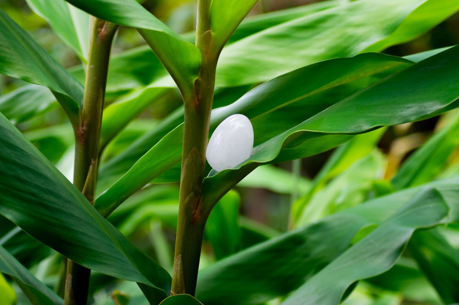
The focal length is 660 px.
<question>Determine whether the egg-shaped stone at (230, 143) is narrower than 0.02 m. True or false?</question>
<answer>False.</answer>
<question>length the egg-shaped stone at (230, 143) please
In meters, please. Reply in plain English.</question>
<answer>At full length, the egg-shaped stone at (230, 143) measures close to 0.043 m.</answer>
